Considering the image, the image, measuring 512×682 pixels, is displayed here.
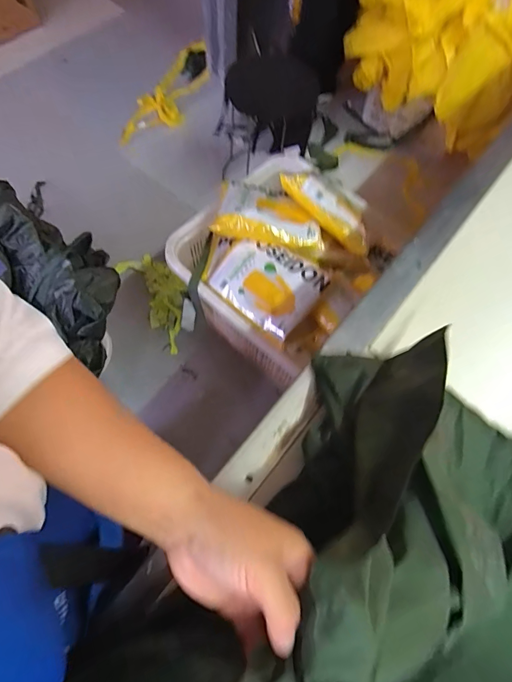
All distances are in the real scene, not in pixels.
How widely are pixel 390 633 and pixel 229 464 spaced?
0.26 m

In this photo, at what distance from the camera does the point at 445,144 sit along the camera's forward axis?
74.46 inches

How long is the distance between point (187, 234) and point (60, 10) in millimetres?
1883

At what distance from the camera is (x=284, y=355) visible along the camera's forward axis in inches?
41.82

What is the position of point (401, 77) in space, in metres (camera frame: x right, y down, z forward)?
(0.668, -1.210, 1.779)

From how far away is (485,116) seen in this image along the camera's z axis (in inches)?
67.02

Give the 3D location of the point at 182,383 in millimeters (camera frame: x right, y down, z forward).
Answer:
(-270, 155, 1404)

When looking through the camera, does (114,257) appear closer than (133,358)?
No

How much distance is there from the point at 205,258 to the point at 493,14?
1.53m

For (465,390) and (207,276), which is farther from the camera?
(207,276)

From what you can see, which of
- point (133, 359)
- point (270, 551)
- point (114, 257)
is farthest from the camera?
point (114, 257)

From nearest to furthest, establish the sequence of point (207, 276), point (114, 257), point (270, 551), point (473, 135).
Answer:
point (270, 551) < point (207, 276) < point (473, 135) < point (114, 257)

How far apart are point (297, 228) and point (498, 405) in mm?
725

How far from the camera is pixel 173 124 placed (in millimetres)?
1962

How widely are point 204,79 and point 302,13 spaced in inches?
23.81

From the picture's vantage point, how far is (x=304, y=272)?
1.02 m

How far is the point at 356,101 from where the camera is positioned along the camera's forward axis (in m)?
2.27

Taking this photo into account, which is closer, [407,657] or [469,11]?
[407,657]

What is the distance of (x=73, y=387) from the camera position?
0.28 metres

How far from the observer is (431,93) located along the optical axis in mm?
1740

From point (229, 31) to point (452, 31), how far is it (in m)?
1.31

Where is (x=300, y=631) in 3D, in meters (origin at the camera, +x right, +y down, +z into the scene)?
(0.027, 0.176, 0.231)

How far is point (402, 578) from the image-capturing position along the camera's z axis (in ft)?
0.89
